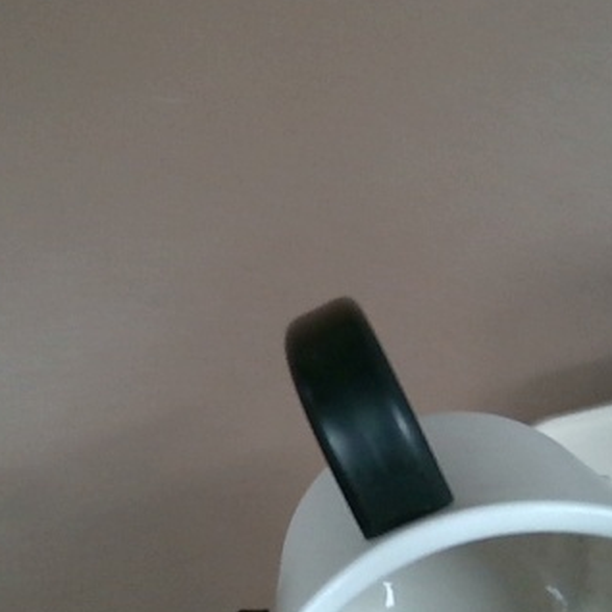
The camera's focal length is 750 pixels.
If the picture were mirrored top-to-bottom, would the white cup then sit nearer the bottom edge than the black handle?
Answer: no
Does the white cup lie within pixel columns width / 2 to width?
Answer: yes
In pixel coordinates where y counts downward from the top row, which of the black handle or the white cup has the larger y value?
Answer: the white cup
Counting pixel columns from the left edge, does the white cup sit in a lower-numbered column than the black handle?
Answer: no
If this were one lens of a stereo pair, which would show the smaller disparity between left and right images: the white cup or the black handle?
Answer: the white cup
